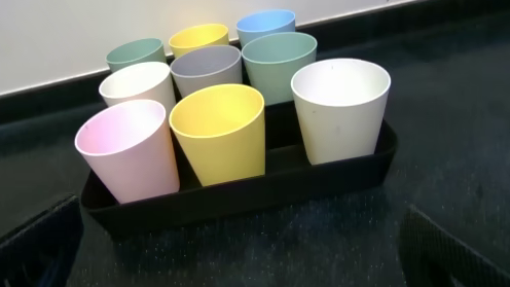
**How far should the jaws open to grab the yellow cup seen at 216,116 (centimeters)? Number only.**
6.6

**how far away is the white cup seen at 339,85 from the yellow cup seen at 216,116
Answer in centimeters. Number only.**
11.3

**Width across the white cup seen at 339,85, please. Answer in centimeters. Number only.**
6.6

